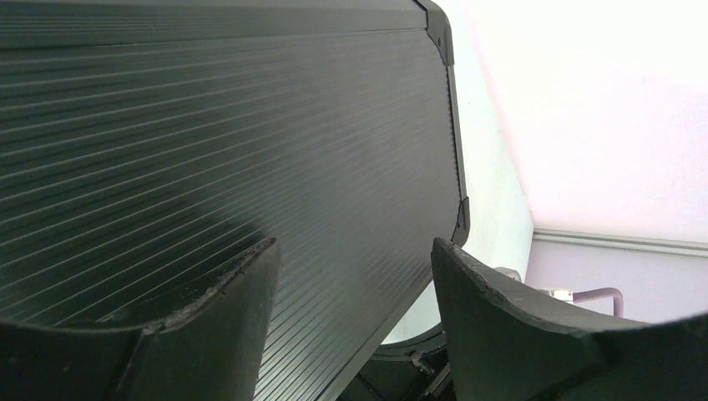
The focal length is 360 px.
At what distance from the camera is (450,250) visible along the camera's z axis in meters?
0.125

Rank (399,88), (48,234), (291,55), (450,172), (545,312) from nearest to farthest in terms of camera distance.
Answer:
(545,312), (48,234), (291,55), (399,88), (450,172)

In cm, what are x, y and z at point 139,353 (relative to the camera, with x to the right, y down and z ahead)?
(-3.4, 2.4, 5.6)

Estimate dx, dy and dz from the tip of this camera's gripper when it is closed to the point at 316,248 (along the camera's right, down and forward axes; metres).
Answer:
(-0.017, 0.004, 0.021)

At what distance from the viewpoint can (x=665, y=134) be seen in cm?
61.4

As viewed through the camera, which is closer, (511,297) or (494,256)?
(511,297)

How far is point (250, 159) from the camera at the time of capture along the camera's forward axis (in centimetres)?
13.8

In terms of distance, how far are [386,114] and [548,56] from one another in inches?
19.18

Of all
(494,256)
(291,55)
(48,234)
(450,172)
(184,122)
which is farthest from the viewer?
(494,256)

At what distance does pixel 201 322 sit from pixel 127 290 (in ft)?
0.159

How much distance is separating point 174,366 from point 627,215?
103.2cm

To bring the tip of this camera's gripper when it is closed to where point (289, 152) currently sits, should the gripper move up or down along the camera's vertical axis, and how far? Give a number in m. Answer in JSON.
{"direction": "up", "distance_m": 0.039}

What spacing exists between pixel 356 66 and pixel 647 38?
52.7 centimetres

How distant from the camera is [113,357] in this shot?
0.051m

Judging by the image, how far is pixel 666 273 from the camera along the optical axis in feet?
2.818

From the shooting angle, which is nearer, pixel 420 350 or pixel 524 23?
pixel 420 350

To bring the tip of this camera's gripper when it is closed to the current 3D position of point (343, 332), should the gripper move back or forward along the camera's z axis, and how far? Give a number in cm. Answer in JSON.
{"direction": "forward", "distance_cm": 4.2}

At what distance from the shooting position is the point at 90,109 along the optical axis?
3.79 inches

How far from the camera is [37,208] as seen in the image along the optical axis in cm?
9.0

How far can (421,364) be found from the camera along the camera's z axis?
0.252 m

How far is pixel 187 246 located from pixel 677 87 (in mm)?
707

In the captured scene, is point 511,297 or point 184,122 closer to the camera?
point 511,297

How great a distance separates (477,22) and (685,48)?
0.279 m

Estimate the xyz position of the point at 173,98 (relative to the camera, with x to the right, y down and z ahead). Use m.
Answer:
(-0.058, -0.033, 0.113)

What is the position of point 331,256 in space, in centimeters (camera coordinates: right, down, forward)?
(-1.2, 2.8, 18.0)

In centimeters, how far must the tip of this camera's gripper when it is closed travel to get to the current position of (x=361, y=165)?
6.0

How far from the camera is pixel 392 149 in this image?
221 mm
